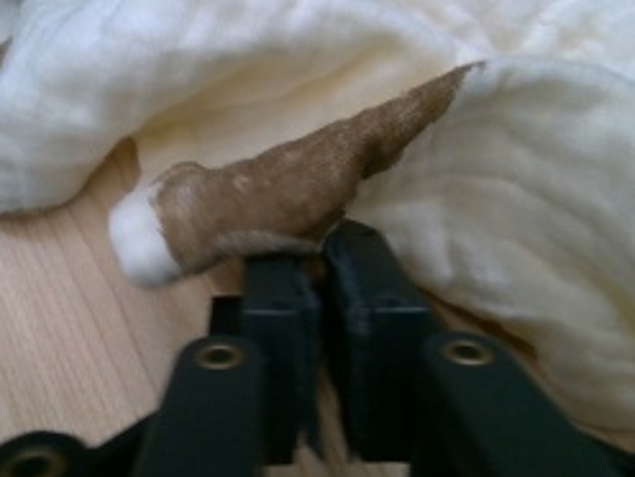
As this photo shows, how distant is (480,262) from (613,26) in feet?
0.222

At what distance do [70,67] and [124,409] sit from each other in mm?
65

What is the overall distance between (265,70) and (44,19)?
0.040 meters

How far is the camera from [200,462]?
0.173 feet

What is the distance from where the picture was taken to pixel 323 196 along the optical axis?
0.286ft

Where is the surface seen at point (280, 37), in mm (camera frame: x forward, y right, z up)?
(92, -6, 34)

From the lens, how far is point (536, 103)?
0.086 metres

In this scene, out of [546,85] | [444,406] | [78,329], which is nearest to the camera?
[444,406]

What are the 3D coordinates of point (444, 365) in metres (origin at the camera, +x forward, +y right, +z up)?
(0.068, 0.015, -0.015)

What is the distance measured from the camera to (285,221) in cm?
8.8

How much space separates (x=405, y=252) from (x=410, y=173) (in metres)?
0.014

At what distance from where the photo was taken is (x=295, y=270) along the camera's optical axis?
0.284 feet

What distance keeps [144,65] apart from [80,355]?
0.190 ft

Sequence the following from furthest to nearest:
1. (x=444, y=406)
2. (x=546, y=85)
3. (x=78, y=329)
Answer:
(x=78, y=329), (x=546, y=85), (x=444, y=406)

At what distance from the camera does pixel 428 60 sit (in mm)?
104

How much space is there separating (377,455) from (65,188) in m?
0.085

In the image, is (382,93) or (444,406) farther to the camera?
(382,93)

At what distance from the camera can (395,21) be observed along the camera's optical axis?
0.332 ft

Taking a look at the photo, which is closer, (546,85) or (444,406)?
(444,406)

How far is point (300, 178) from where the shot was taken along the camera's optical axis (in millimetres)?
86

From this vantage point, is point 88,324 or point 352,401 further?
point 88,324

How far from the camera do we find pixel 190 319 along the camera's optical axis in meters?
0.109

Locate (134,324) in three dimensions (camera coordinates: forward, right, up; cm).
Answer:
(10.9, -3.7, -1.7)
